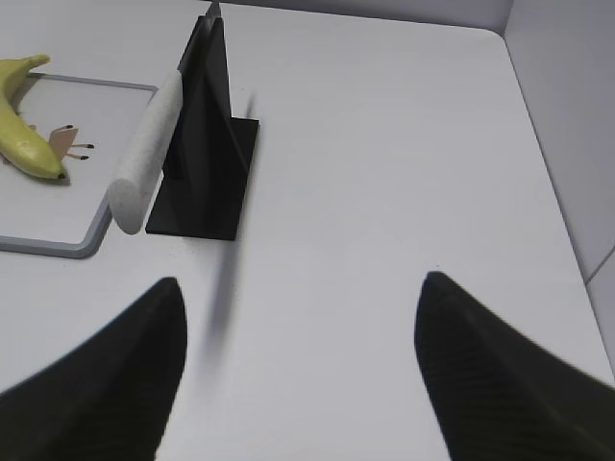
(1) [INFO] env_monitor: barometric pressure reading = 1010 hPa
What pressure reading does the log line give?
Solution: 1010 hPa
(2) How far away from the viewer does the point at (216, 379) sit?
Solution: 13 inches
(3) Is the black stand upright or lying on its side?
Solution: The black stand is upright.
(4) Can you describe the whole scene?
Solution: A mostly empty white tabletop is seen from above, with a black stand and a white rod-like object towards the upper left. Beside them is a white board with a grey edge, holding a yellow banana-like item and a small brown object. Two blurry dark gripper fingers show at the bottom of the view.
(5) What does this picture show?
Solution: It shows a white table with a black stand, a white rod-like object and a grey-edged board holding something yellow that looks like a banana.
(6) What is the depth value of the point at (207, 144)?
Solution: 16 inches
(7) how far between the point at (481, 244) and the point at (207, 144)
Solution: 10 inches
